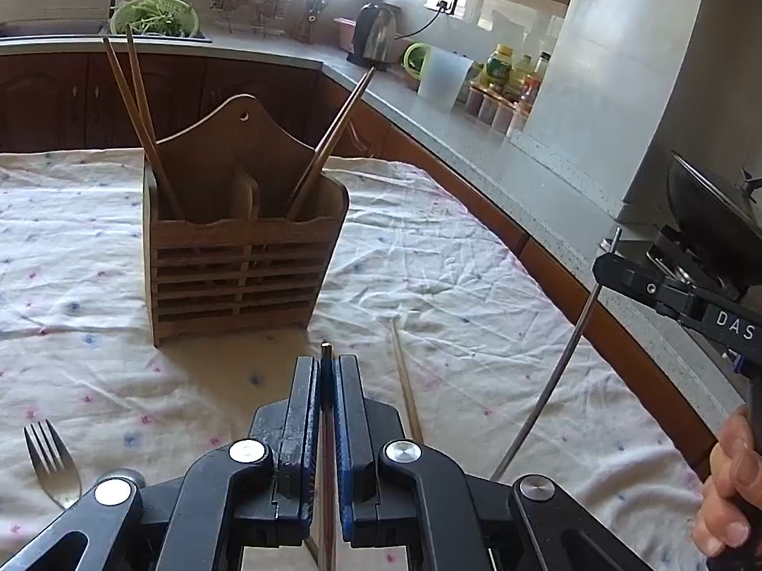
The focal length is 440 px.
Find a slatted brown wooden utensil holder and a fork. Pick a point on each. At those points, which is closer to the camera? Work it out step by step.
Slatted brown wooden utensil holder: at (218, 273), depth ~ 31.4 cm
Fork: at (58, 474), depth ~ 21.6 cm
Comparison: 21.6 < 31.4
Answer: fork
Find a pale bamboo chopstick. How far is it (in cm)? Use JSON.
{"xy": [340, 124], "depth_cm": 34.9}
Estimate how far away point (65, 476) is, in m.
0.218
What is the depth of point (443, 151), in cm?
82.0
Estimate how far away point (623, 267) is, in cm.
19.3
